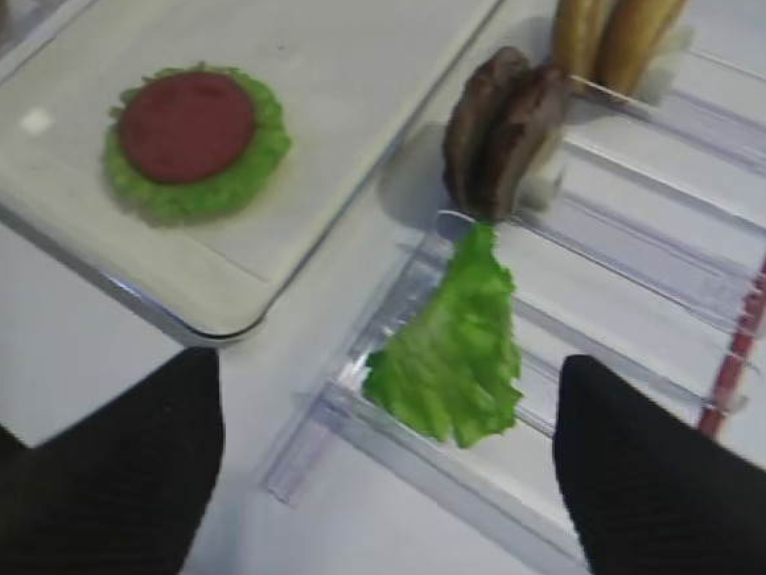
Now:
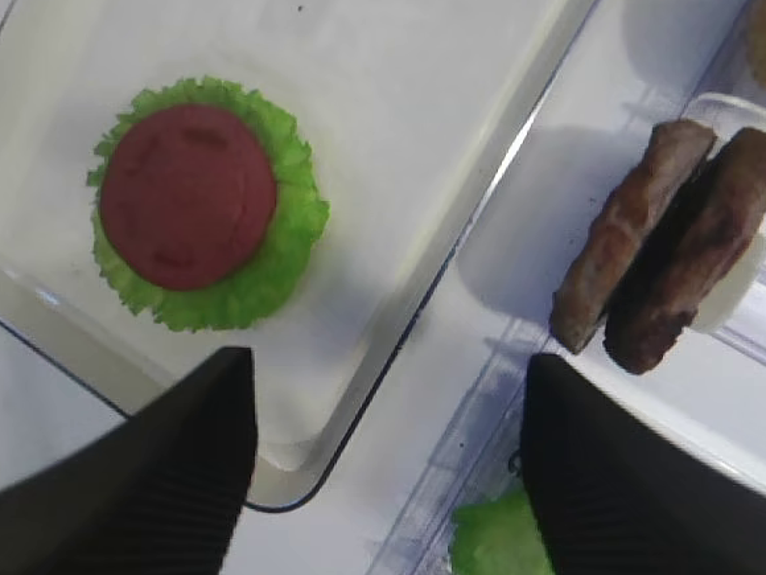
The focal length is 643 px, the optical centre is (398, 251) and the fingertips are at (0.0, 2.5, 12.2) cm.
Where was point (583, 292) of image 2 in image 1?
[463, 110]
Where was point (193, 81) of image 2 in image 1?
[205, 63]
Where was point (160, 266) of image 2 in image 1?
[157, 165]
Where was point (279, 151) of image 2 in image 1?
[260, 106]
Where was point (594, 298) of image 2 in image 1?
[469, 111]
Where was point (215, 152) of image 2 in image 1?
[215, 99]
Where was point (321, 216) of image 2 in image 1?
[285, 144]
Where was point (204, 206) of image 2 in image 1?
[199, 130]
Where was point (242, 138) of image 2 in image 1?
[236, 92]
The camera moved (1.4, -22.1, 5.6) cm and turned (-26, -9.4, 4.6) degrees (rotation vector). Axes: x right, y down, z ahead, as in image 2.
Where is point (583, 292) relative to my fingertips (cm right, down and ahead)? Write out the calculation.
Same point in image 1: (463, 110)
Lens distortion: small
With the camera's turn undone = (463, 110) rotated by (26, 9.4, -4.6) degrees = (576, -283)
Disparity in y = -283 − 292 = -575 px
Pixels from centre = -283 − 251 = -534 px
Depth = (focal length × move down − pixels from centre × move ahead) ÷ disparity = (643 × (-22.1) − (-534) × 5.6) ÷ (-575) = (-14210.3 − (-2990.4)) ÷ (-575) = -11219.9 ÷ (-575) = 19.5 cm
Right of the camera = (x − centre x) × depth ÷ focal length = (583 − 398) × 19.5 ÷ 643 = 5.6 cm
Down from the camera = (y − centre y) × depth ÷ focal length = (292 − 251) × 19.5 ÷ 643 = 1.2 cm
From the fingertips = (right, down, depth) − fingertips = (5.6, 1.2, 19.5) − (0.0, 2.5, 12.2) = (5.6, -1.3, 7.3) cm
Between the fingers? no
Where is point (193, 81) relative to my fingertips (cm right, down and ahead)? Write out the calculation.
Same point in image 1: (205, 63)
Lens distortion: small
With the camera's turn undone = (205, 63) rotated by (26, 9.4, -4.6) degrees = (249, -296)
Disparity in y = -296 − 81 = -377 px
Pixels from centre = -296 − 251 = -547 px
Depth = (focal length × move down − pixels from centre × move ahead) ÷ disparity = (643 × (-22.1) − (-547) × 5.6) ÷ (-377) = (-14210.3 − (-3063.2)) ÷ (-377) = -11147.1 ÷ (-377) = 29.6 cm
Right of the camera = (x − centre x) × depth ÷ focal length = (193 − 398) × 29.6 ÷ 643 = -9.4 cm
Down from the camera = (y − centre y) × depth ÷ focal length = (81 − 251) × 29.6 ÷ 643 = -7.8 cm
From the fingertips = (right, down, depth) − fingertips = (-9.4, -7.8, 29.6) − (0.0, 2.5, 12.2) = (-9.4, -10.3, 17.4) cm
Between the fingers? no
